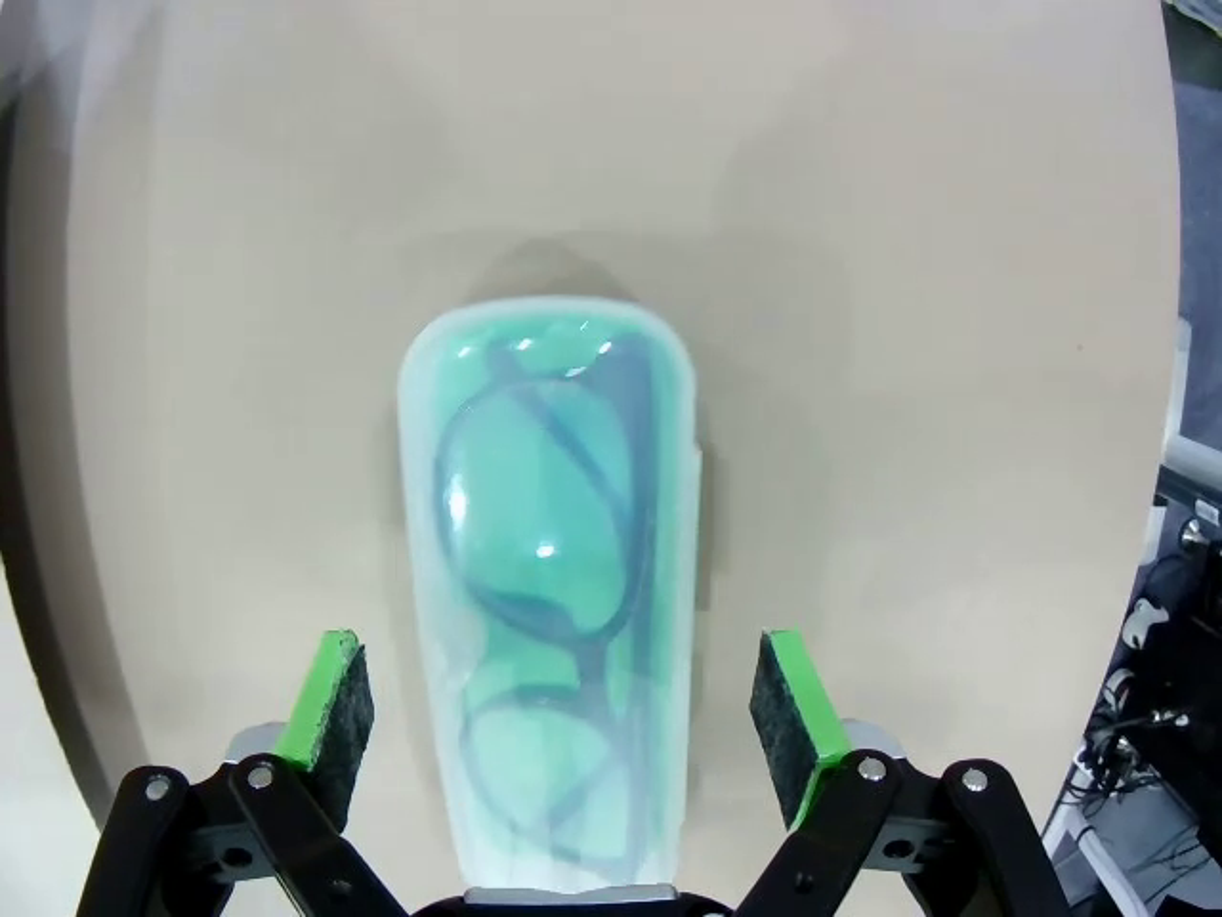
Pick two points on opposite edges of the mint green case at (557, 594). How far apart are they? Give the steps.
Real size ≈ 7.1 cm
Endpoints: (415, 604), (695, 586)
Size in the image = √((695 − 415)² + (604 − 586)²) = 281 px
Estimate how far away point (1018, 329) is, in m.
0.154
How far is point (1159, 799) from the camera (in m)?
1.248
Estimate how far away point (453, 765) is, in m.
0.180
